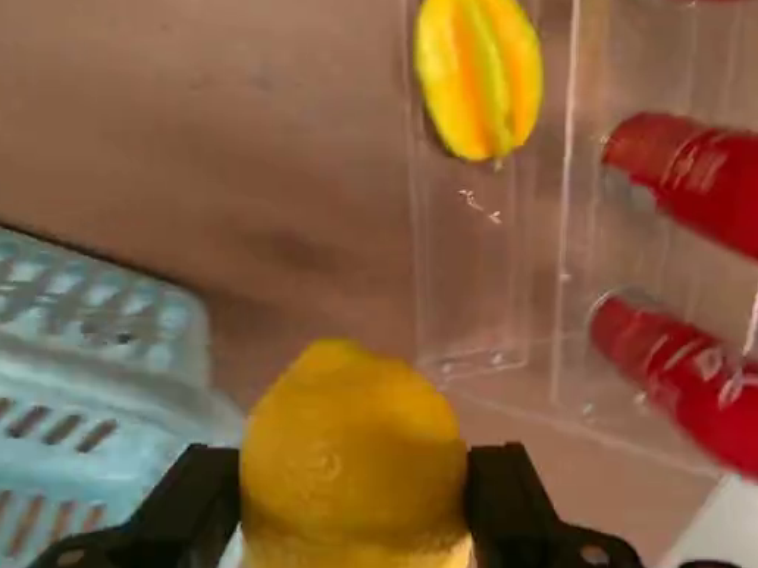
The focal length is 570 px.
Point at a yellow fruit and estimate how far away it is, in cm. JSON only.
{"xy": [354, 458], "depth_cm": 11.6}
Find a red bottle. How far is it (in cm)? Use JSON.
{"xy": [723, 398], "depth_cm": 26.2}
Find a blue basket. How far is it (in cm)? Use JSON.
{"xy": [63, 392], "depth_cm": 19.6}
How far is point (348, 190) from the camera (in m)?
0.376
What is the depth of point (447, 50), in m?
0.305
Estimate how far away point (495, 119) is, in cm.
32.0
